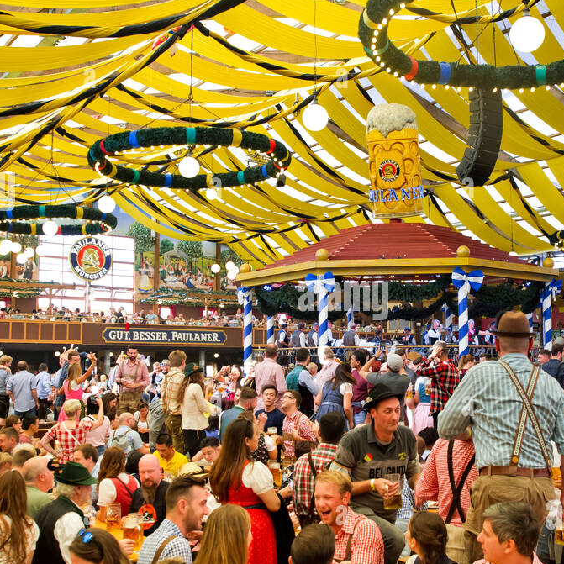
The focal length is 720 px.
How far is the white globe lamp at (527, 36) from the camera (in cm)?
534.4
